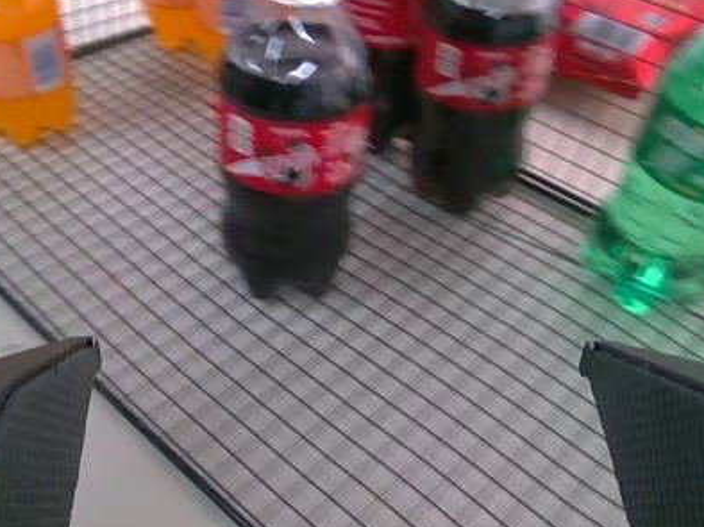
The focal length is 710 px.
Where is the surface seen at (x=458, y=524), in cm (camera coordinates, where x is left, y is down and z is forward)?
(-3.9, 9.6, 25.8)

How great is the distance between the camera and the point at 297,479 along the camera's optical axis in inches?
10.32

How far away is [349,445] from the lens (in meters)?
0.277

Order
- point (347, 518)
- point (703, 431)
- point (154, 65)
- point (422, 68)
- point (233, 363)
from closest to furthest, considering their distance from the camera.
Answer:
point (703, 431)
point (347, 518)
point (233, 363)
point (422, 68)
point (154, 65)

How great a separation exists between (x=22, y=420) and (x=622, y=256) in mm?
310

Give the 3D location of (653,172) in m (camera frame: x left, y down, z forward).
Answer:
(-0.123, -0.037, 0.303)

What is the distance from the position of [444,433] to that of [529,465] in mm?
35

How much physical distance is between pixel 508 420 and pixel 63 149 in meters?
0.289

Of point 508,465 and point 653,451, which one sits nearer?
point 653,451

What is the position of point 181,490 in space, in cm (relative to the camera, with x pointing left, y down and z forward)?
(6.3, 8.4, 25.3)

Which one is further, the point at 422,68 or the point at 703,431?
the point at 422,68

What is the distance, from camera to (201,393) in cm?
28.6

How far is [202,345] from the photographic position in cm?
30.5

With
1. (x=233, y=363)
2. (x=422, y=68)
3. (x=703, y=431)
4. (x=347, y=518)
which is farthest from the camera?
(x=422, y=68)

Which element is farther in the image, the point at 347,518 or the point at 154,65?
the point at 154,65

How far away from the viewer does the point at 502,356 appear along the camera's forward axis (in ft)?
1.055

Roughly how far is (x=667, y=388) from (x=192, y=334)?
0.823 ft

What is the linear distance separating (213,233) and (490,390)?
0.159 m

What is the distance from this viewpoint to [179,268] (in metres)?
0.339

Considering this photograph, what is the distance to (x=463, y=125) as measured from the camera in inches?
13.93

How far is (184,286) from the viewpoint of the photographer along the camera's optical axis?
13.05 inches

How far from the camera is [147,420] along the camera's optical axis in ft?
0.898

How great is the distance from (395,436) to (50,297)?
6.67 inches
